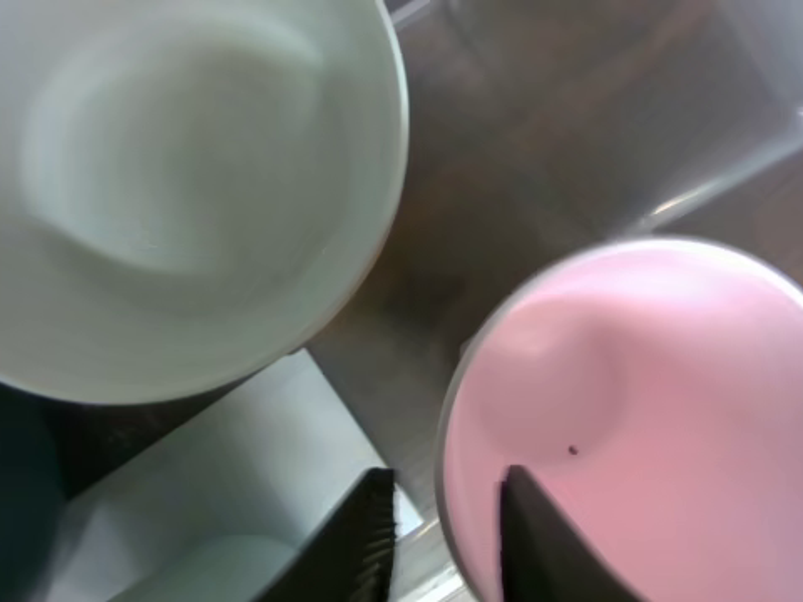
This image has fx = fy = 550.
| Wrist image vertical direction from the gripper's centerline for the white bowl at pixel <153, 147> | Up. |
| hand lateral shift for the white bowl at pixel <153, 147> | 0.08 m to the left. |
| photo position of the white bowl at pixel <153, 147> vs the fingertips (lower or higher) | Higher. |
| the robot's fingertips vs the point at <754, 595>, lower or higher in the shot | Higher. |
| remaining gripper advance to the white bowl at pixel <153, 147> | 0.09 m. |
